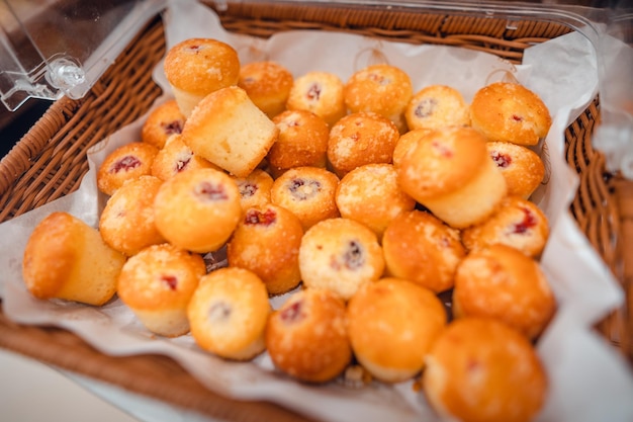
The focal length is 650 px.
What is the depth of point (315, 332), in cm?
28.7
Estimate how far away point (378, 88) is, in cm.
38.1
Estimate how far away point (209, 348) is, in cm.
29.8
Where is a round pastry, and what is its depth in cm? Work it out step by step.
Location: (453, 176)
Endpoints: (414, 147), (496, 207)
Size in the image = √((496 - 414)² + (207 - 147)²) = 102 px
Real size ≈ 4.8 cm
Distance = focal length × real size / size in the image = 650 × 4.8 / 102 = 30.6 cm
